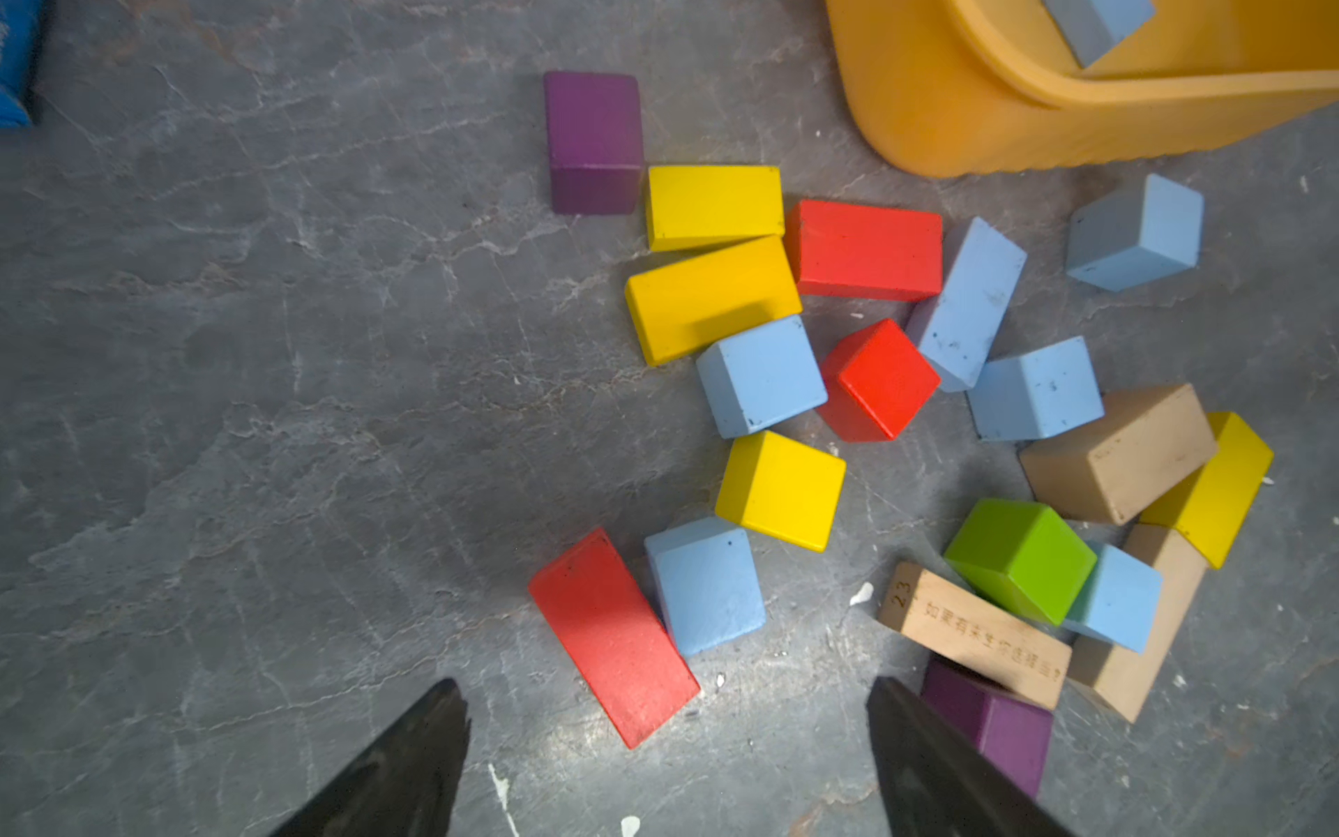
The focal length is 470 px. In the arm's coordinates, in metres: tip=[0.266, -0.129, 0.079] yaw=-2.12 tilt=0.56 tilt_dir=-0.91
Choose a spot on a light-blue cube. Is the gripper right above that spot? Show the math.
Light-blue cube: pixel (708, 591)
Where the gripper would land: (628, 597)
Error right in the image ≈ 0.023 m
Error up in the image ≈ 0.004 m
Image right, in the arm's axes = (cos(yaw), sin(yaw)) = (cos(-2.12), sin(-2.12)) = (-0.522, -0.853)
Image up, in the arm's axes = (-sin(yaw), cos(yaw)) = (0.853, -0.522)
Move = error right × image right + error up × image up = 0.023 × (-0.522, -0.853) + 0.004 × (0.853, -0.522) = (-0.009, -0.022) m
Target = tip + move = (0.266, -0.129) + (-0.009, -0.022) = (0.257, -0.151) m
Length of the move = √((-0.009)² + (-0.022)²) = 0.024 m
Lined up (within 0.02 m)? 0.024 ≥ 0.02, so no
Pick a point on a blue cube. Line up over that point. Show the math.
Blue cube: pixel (1034, 396)
Where the gripper would land: (628, 597)
Error right in the image ≈ 0.147 m
Error up in the image ≈ 0.062 m
Image right, in the arm's axes = (cos(yaw), sin(yaw)) = (cos(-2.12), sin(-2.12)) = (-0.522, -0.853)
Image up, in the arm's axes = (-sin(yaw), cos(yaw)) = (0.853, -0.522)
Move = error right × image right + error up × image up = 0.147 × (-0.522, -0.853) + 0.062 × (0.853, -0.522) = (-0.024, -0.158) m
Target = tip + move = (0.266, -0.129) + (-0.024, -0.158) = (0.242, -0.287) m
Length of the move = √((-0.024)² + (-0.158)²) = 0.160 m
Lined up already (within 0.02 m)? 0.160 ≥ 0.02, so no
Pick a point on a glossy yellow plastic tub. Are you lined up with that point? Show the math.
Glossy yellow plastic tub: pixel (969, 88)
Where the gripper would land: (628, 597)
Error right in the image ≈ 0.101 m
Error up in the image ≈ 0.147 m
Image right, in the arm's axes = (cos(yaw), sin(yaw)) = (cos(-2.12), sin(-2.12)) = (-0.522, -0.853)
Image up, in the arm's axes = (-sin(yaw), cos(yaw)) = (0.853, -0.522)
Move = error right × image right + error up × image up = 0.101 × (-0.522, -0.853) + 0.147 × (0.853, -0.522) = (0.073, -0.163) m
Target = tip + move = (0.266, -0.129) + (0.073, -0.163) = (0.339, -0.292) m
Length of the move = √(0.073² + (-0.163)²) = 0.179 m
Lined up (within 0.02 m)? 0.179 ≥ 0.02, so no
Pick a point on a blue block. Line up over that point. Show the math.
Blue block: pixel (1137, 231)
Where the gripper would land: (628, 597)
Error right in the image ≈ 0.202 m
Error up in the image ≈ 0.125 m
Image right, in the arm's axes = (cos(yaw), sin(yaw)) = (cos(-2.12), sin(-2.12)) = (-0.522, -0.853)
Image up, in the arm's axes = (-sin(yaw), cos(yaw)) = (0.853, -0.522)
Move = error right × image right + error up × image up = 0.202 × (-0.522, -0.853) + 0.125 × (0.853, -0.522) = (0.001, -0.238) m
Target = tip + move = (0.266, -0.129) + (0.001, -0.238) = (0.267, -0.367) m
Length of the move = √(0.001² + (-0.238)²) = 0.238 m
Lined up already (within 0.02 m)? 0.238 ≥ 0.02, so no
